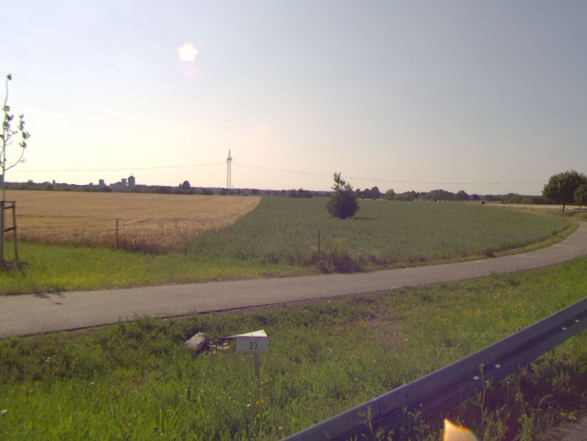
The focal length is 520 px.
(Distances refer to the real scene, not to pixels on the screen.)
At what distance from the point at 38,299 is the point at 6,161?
666 centimetres

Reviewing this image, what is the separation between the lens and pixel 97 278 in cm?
1242

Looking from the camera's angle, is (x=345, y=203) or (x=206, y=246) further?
(x=345, y=203)

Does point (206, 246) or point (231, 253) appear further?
point (206, 246)

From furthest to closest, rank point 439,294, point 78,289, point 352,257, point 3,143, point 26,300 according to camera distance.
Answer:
point 352,257
point 3,143
point 439,294
point 78,289
point 26,300

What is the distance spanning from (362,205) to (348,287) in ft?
214

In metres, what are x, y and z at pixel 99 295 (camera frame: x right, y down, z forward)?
(-3.73, 1.39, 10.10)

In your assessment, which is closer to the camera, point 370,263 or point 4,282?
point 4,282

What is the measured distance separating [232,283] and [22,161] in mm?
7022

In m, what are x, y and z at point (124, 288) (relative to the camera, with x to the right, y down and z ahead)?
(-3.57, 1.38, 11.07)

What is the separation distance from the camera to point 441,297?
40.5 feet

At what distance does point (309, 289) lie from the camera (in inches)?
469

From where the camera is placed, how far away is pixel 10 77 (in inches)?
569

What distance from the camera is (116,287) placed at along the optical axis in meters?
11.2

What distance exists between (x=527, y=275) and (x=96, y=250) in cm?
1455

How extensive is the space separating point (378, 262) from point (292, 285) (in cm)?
775

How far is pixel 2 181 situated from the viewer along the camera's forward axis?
13.9 meters

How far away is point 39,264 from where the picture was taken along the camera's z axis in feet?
45.8

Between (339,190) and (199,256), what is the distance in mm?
59186

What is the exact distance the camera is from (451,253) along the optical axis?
24756 millimetres

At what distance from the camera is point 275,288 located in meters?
12.0

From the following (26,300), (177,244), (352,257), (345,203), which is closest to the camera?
(26,300)

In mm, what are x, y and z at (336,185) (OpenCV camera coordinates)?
(6298, -5012, 77082)
